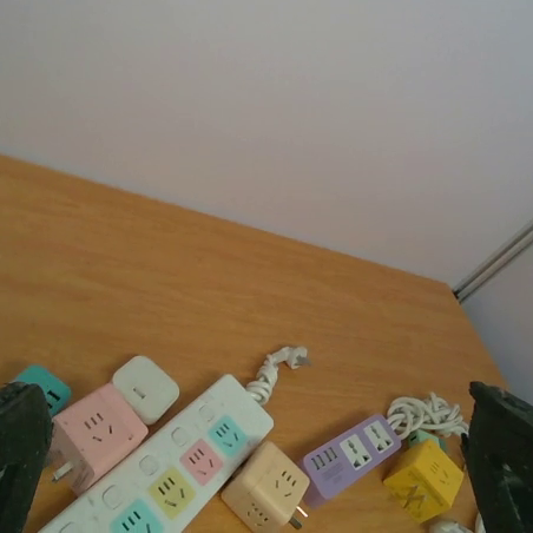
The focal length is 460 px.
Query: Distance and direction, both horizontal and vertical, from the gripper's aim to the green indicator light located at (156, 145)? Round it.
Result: I can't see the green indicator light here.
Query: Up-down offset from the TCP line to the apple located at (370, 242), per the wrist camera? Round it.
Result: This image doesn't seem to have an apple in it.
